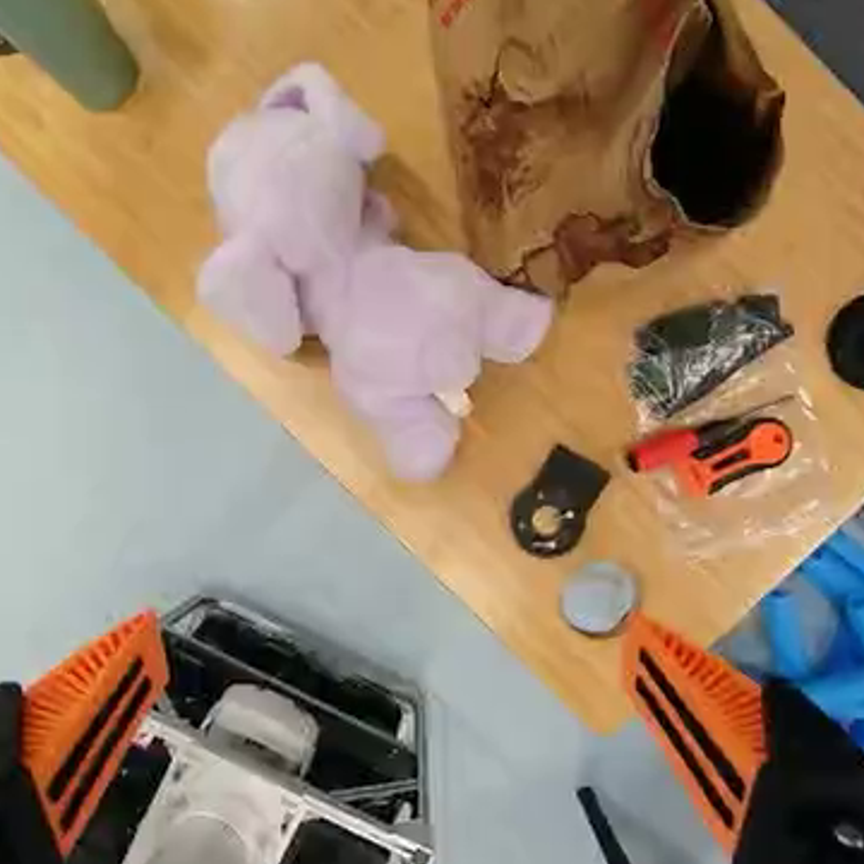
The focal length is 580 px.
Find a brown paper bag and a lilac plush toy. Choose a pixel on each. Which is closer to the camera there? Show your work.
Brown paper bag: at (608, 97), depth ≈ 35.3 cm
Lilac plush toy: at (310, 260), depth ≈ 42.4 cm
Depths: 35.3 < 42.4
Closer: brown paper bag
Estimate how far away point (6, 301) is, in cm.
128.7
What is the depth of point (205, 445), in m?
1.317
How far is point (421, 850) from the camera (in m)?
0.779
